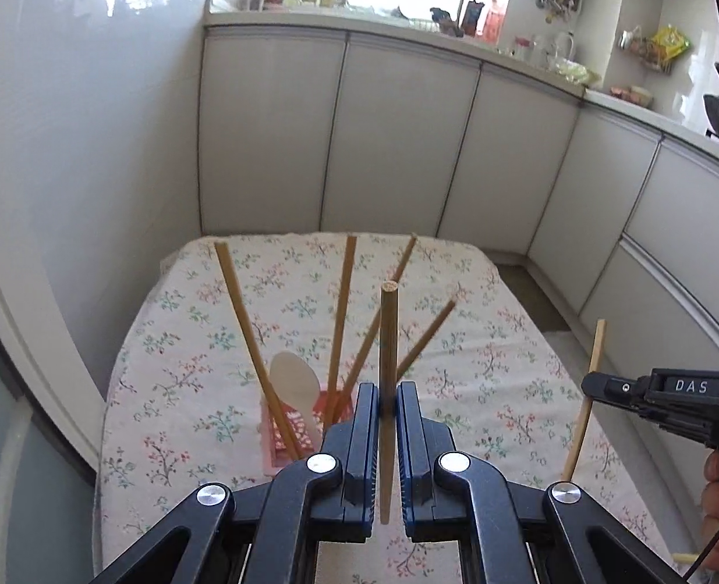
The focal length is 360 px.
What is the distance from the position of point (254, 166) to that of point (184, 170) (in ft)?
0.716

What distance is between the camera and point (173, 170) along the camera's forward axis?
797 millimetres

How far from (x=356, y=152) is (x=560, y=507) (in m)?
1.074

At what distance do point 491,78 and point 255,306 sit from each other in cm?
95.5

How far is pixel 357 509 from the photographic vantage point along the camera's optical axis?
6.9 centimetres

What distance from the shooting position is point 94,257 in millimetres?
471

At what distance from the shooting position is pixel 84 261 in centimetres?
43.8

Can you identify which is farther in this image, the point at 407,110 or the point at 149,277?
the point at 407,110

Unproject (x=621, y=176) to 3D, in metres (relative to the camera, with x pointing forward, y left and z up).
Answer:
(0.819, -0.769, 0.354)

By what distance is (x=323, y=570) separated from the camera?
9.52 inches

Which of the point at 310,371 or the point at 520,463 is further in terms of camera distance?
the point at 520,463

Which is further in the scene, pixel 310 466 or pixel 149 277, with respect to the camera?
pixel 149 277

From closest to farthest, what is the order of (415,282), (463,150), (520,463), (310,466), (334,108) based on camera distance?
1. (310,466)
2. (520,463)
3. (415,282)
4. (334,108)
5. (463,150)

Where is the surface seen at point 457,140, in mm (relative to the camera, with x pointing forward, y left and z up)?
(1026, -301, 479)

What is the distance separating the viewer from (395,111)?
3.136 feet

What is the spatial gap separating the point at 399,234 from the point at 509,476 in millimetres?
968

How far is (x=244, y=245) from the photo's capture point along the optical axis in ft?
2.047

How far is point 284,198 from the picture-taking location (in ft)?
3.567

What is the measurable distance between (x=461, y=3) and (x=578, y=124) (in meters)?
0.682

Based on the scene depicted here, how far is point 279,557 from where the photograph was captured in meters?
0.051

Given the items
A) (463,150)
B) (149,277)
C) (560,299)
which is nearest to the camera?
(149,277)

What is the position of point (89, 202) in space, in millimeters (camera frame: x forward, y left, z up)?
(436, 428, 142)

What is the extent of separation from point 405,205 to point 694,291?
908 mm
